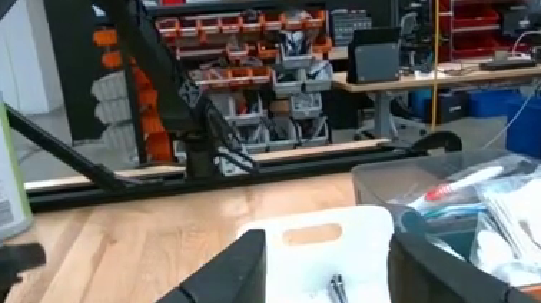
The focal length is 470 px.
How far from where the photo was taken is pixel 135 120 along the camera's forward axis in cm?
299.8

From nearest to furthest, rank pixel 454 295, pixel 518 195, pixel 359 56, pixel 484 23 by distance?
pixel 454 295 → pixel 518 195 → pixel 359 56 → pixel 484 23

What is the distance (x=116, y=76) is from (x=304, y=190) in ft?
8.530

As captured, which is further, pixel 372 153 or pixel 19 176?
pixel 372 153

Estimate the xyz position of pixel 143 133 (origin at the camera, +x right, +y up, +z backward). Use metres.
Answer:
(-0.799, 0.110, -2.958)

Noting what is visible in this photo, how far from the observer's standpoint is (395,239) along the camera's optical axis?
98 millimetres

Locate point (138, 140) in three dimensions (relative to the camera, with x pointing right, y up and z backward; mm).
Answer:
(-852, 66, -3015)

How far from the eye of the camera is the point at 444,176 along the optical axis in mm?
569

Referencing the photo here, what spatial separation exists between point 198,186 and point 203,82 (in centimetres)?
207.4

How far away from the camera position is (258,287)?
0.089 metres

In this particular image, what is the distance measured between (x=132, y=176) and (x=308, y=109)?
199.5 cm

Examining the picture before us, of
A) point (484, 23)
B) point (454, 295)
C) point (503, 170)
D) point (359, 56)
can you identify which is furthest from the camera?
point (484, 23)

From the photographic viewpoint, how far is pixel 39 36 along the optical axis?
4.702m

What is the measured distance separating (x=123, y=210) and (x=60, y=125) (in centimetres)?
445.6

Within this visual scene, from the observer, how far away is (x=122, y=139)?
3.185 metres

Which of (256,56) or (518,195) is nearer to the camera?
(518,195)

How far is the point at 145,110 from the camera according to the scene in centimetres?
293.5

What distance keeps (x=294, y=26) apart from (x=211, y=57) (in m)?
0.550

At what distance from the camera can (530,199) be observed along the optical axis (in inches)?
15.98

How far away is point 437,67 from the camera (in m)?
2.948

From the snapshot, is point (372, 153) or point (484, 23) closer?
point (372, 153)

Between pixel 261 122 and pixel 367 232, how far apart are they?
2413 millimetres

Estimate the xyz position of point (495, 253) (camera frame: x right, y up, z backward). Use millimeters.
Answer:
(179, -81, -361)
